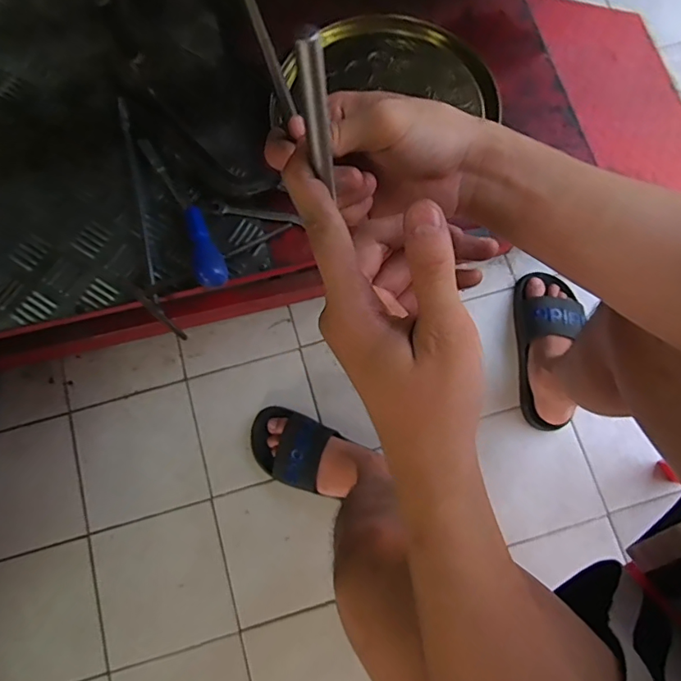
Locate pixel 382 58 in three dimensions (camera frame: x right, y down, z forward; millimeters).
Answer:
(51, -343, 608)

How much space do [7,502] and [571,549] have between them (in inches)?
35.22

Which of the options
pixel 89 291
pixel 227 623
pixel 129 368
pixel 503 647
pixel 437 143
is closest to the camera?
pixel 503 647

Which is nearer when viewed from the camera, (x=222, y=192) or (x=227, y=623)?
(x=222, y=192)

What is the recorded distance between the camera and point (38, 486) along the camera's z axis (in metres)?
0.817

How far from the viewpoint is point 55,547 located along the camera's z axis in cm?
78.8

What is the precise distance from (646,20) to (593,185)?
106.3 cm

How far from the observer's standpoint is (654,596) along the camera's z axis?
39.9 cm

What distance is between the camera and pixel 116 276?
0.550 metres

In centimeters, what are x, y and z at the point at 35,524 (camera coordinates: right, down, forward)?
(-49.0, 29.6, 80.4)

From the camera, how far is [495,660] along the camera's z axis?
21.7cm

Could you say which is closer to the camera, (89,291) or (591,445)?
(89,291)

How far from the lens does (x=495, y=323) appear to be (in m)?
0.849

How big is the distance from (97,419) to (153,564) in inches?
10.02

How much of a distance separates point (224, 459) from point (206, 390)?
120 mm

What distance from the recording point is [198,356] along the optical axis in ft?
2.818

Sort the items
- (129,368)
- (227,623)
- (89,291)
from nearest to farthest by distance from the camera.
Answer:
(89,291), (227,623), (129,368)

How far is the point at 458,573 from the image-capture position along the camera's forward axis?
0.217 meters

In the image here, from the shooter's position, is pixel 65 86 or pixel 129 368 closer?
pixel 65 86

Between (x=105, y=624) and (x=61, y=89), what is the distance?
2.506 feet

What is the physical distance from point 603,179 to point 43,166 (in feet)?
1.973

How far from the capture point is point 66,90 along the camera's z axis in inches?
24.49

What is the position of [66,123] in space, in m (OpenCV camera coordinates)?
(-0.334, -0.264, 0.609)
